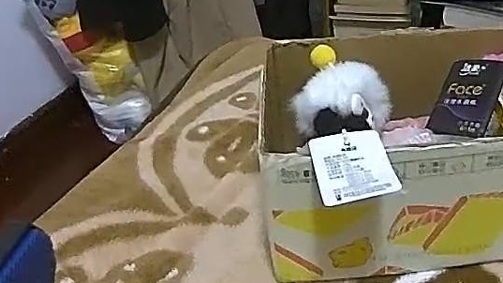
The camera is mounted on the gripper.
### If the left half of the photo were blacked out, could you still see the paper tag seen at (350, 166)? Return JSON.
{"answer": "yes"}

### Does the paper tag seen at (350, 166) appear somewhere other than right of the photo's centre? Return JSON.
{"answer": "no"}

